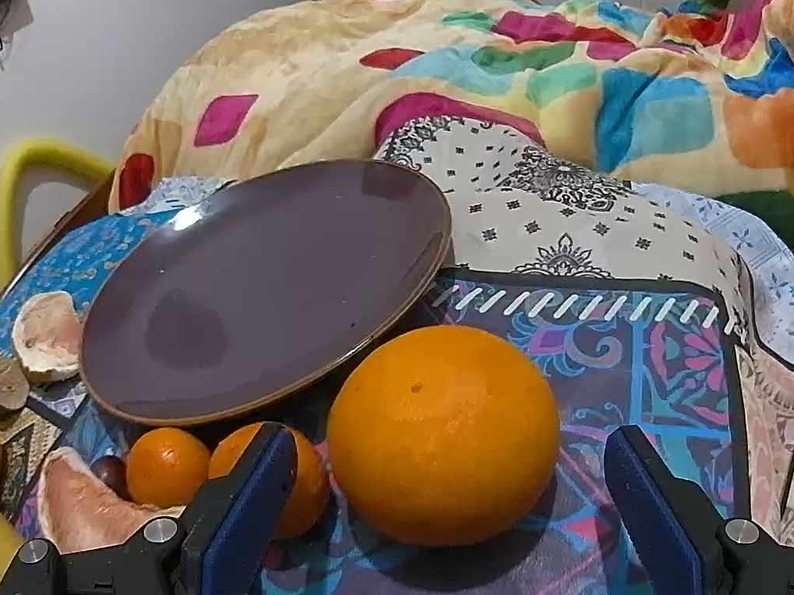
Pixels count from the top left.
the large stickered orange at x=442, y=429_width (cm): 5.8
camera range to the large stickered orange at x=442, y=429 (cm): 10.6
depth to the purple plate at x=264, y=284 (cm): 22.3
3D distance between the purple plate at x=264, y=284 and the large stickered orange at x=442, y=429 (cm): 15.2
